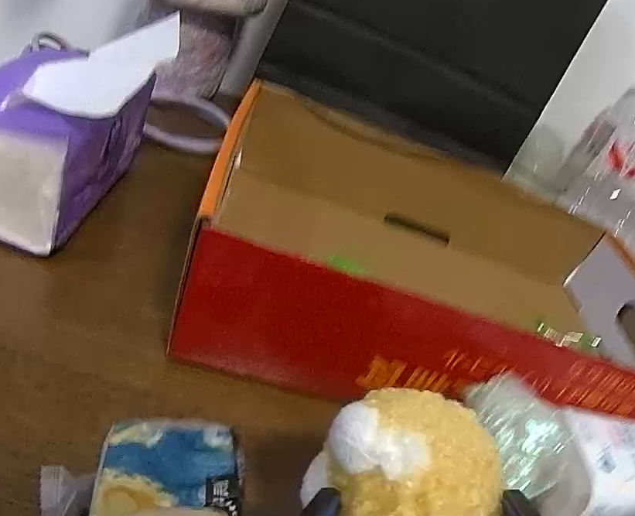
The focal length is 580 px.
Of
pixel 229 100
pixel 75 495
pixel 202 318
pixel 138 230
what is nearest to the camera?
pixel 75 495

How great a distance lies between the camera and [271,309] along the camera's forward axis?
23.4 cm

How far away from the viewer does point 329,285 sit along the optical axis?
0.743 feet

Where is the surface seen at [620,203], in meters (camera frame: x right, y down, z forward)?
(0.347, -0.074, 0.607)

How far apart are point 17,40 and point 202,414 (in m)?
0.608

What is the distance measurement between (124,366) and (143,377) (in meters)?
0.010

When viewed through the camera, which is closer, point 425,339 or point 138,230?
point 425,339

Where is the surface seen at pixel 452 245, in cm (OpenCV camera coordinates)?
(11.2, -1.1, 47.6)

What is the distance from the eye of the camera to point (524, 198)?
1.485 ft

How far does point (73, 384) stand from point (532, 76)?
45.1cm

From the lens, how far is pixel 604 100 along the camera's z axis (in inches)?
23.67

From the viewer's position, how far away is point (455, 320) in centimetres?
23.5

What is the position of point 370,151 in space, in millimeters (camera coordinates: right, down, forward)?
(39, -82, 435)

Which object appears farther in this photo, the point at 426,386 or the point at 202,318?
the point at 426,386

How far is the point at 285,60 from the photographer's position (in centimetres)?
50.0

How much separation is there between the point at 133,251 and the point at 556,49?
0.396 metres

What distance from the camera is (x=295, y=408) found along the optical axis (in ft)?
0.833

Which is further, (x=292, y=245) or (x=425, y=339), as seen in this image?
(x=292, y=245)

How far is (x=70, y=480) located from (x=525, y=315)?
35.0 cm

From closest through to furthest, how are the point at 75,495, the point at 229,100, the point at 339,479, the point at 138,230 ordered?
the point at 339,479
the point at 75,495
the point at 138,230
the point at 229,100

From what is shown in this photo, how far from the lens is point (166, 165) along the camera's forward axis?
413mm

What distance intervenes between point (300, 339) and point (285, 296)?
0.023 metres

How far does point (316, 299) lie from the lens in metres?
0.231
